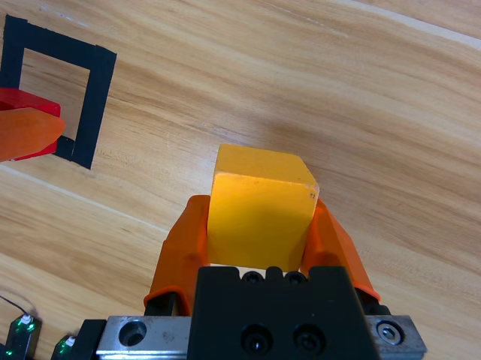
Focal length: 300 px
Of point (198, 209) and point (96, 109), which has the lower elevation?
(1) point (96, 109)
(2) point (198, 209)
1
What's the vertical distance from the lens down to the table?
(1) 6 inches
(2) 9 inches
2
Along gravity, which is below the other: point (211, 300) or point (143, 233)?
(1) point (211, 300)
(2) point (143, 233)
2
